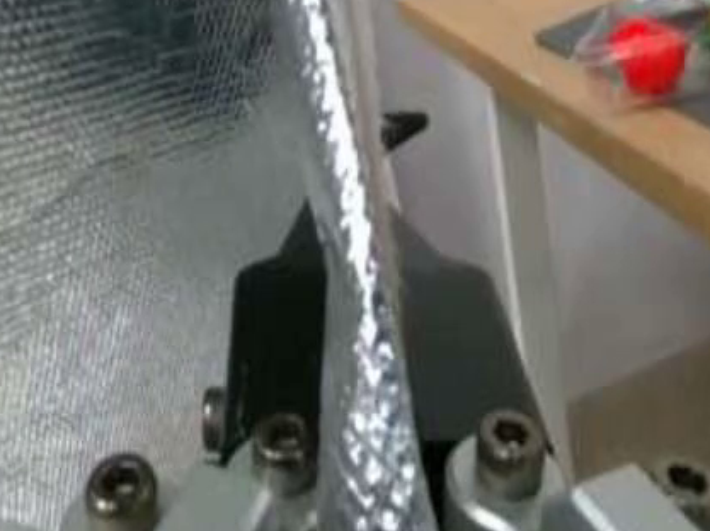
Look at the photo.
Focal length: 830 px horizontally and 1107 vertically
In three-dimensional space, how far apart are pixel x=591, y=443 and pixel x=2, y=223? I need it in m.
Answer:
About 1.436 meters.
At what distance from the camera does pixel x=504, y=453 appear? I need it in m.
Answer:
About 0.096 meters.
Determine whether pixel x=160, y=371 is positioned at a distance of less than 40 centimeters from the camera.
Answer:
Yes.
